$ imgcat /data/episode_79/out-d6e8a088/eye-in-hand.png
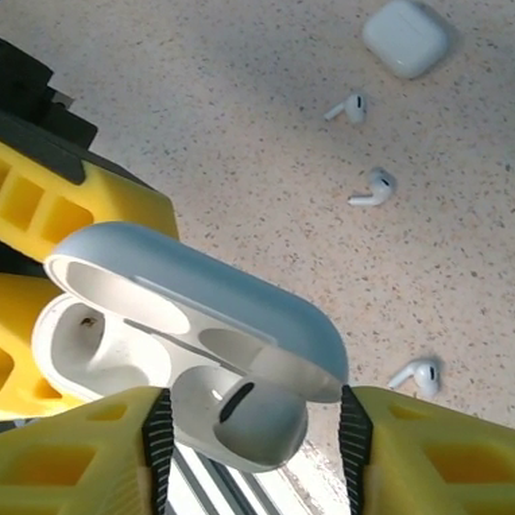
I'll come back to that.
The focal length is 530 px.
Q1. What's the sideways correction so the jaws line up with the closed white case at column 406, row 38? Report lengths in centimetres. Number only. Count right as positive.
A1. +11.1

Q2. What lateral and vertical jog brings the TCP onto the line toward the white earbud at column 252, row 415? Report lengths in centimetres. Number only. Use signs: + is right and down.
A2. (+0.0, +1.0)

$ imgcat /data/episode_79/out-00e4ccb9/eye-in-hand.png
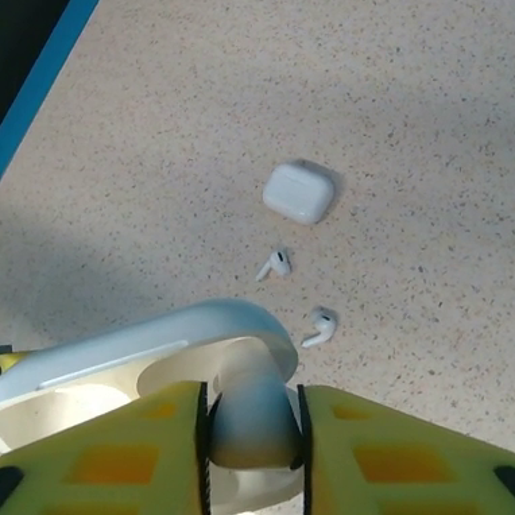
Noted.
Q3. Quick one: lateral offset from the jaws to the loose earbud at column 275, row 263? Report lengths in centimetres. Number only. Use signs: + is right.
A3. +2.0

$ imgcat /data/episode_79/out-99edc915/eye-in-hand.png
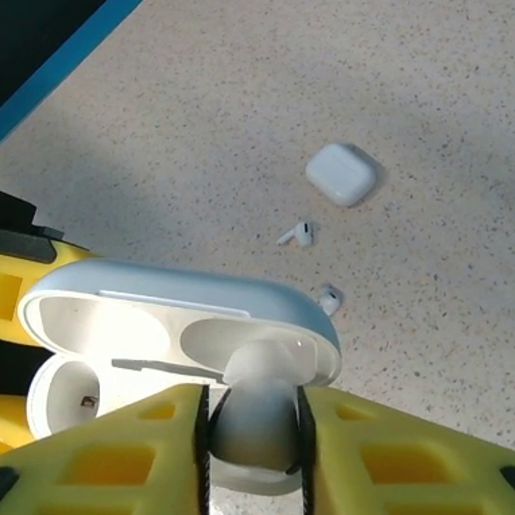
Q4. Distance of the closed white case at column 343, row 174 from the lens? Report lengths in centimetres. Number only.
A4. 45.2

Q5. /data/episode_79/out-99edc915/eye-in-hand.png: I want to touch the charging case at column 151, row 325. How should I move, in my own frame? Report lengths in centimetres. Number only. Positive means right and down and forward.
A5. (-1.9, -1.2, +0.9)

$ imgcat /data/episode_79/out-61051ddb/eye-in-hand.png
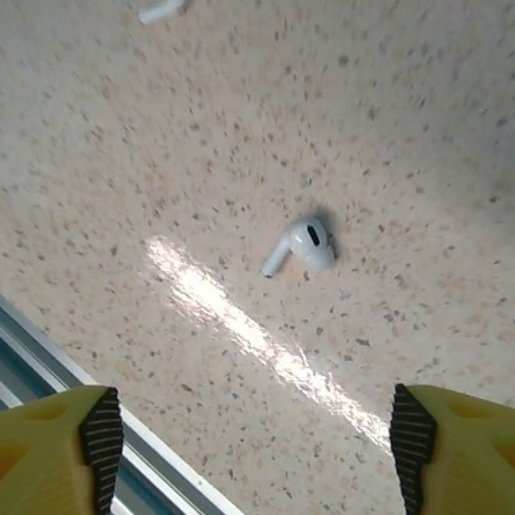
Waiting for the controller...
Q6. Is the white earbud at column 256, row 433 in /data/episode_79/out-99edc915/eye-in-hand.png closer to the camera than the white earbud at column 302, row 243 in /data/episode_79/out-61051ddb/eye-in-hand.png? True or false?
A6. true

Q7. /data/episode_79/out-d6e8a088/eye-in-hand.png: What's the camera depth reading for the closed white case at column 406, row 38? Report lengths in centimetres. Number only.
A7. 37.6

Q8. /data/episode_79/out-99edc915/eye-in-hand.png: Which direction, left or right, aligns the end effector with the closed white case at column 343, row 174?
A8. right

